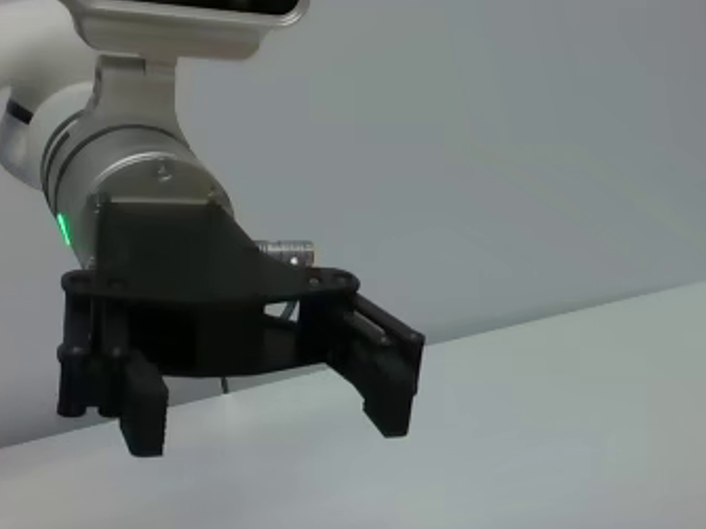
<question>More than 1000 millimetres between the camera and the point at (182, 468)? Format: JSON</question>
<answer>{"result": false}</answer>
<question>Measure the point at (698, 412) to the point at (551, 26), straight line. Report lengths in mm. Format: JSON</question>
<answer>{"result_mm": 310}</answer>
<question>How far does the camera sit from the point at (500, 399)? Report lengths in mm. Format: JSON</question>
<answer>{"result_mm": 796}</answer>
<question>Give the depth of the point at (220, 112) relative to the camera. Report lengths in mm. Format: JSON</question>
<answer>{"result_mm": 862}</answer>
